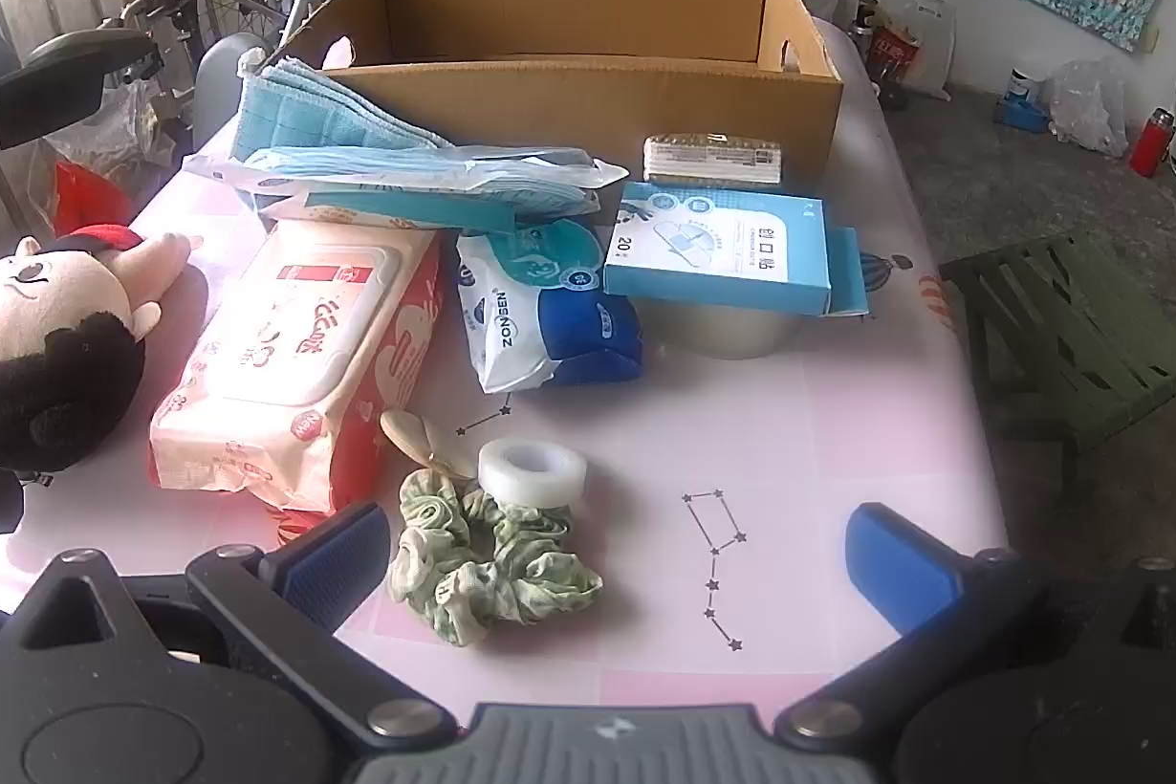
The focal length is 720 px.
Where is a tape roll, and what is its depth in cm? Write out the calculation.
Position in the image: (532, 470)
Edge pixels: (477, 468), (584, 482)
Size in the image = sqrt((584 - 477)^2 + (482 - 468)^2) = 108 px
Physical size: about 4.9 cm
Depth = focal length * physical size / size in the image = 720 * 4.9 / 108 = 32.7 cm
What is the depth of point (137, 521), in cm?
31.5
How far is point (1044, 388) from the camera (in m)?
0.655
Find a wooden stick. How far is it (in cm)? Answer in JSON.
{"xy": [415, 439], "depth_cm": 31.3}
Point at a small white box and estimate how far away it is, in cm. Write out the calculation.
Position in the image: (713, 160)
Edge pixels: (644, 155), (781, 164)
Size in the image = sqrt((781 - 644)^2 + (164 - 155)^2) = 137 px
Physical size: about 7.6 cm
Depth = focal length * physical size / size in the image = 720 * 7.6 / 137 = 39.9 cm
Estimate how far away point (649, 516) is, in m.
0.333
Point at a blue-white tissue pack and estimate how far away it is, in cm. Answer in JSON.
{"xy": [539, 322], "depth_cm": 35.2}
